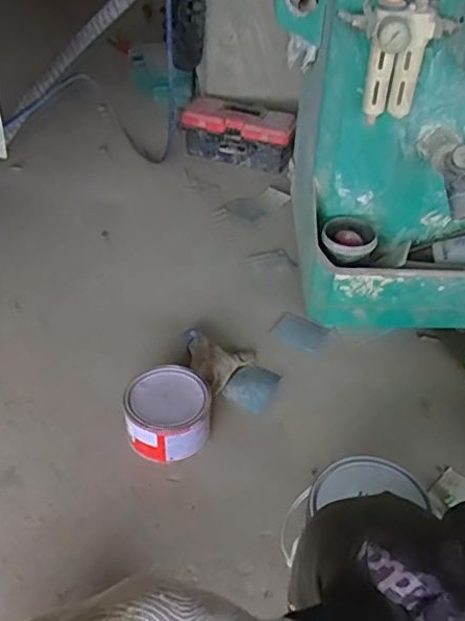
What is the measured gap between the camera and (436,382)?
41.17 inches

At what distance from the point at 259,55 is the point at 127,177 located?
491mm

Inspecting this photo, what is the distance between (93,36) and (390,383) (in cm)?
99.2

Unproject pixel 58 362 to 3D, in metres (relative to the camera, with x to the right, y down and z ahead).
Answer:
(-0.319, 0.099, 1.104)

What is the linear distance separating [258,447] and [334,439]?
0.480 ft

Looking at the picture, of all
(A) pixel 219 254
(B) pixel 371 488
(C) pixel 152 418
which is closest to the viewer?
(B) pixel 371 488

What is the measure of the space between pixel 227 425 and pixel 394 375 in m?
0.307

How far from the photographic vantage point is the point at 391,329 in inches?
42.17

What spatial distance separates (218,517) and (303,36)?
30.85 inches

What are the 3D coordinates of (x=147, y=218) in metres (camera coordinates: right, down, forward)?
(-0.202, -0.216, 1.464)

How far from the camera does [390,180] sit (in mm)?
1033

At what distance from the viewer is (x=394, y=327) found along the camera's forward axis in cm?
106.4

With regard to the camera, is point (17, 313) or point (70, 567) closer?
point (70, 567)

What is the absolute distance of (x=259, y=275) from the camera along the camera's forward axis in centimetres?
128.8

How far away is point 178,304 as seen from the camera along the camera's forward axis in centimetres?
122.5

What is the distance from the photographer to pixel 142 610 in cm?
20.1

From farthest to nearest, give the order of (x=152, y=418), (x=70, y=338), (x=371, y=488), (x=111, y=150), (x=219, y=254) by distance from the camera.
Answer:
(x=111, y=150) > (x=219, y=254) > (x=70, y=338) > (x=152, y=418) > (x=371, y=488)

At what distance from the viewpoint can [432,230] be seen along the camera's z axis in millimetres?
1092

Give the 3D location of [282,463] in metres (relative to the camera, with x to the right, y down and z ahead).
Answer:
(0.078, 0.242, 0.908)

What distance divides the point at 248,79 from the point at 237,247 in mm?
615

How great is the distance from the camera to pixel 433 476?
2.991 ft

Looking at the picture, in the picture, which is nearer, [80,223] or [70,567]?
[70,567]
